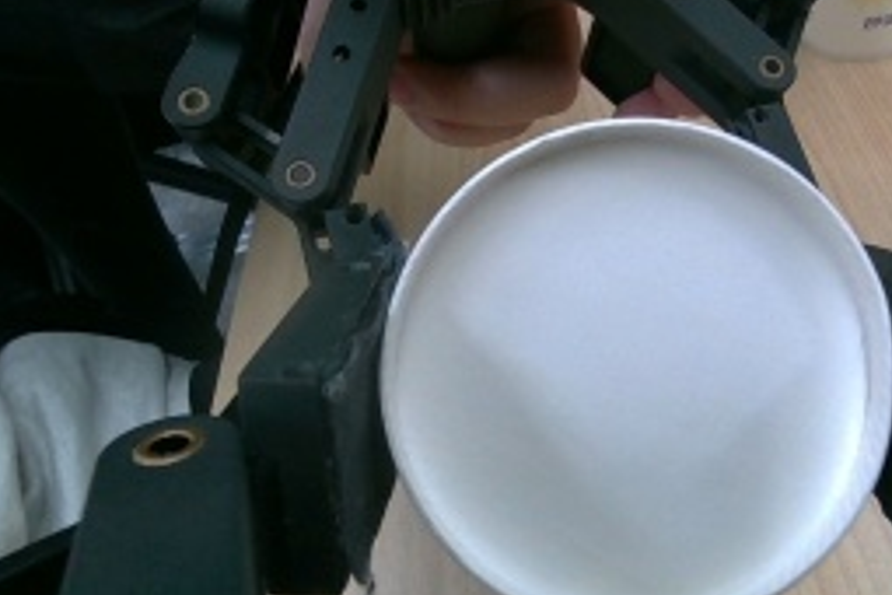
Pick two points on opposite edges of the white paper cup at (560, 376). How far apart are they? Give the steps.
Physical size ~ 5.3 cm
Edge pixels: (383, 376), (890, 376)
Size in the image = 890 - 383 = 507 px
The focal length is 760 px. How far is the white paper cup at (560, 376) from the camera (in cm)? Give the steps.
Distance = focal length * physical size / size in the image = 760 * 5.3 / 507 = 7.9 cm
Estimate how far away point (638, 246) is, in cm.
8.3
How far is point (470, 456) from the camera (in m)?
0.08
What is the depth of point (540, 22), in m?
0.18
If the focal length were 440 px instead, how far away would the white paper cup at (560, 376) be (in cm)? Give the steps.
Distance = focal length * physical size / size in the image = 440 * 5.3 / 507 = 4.6 cm
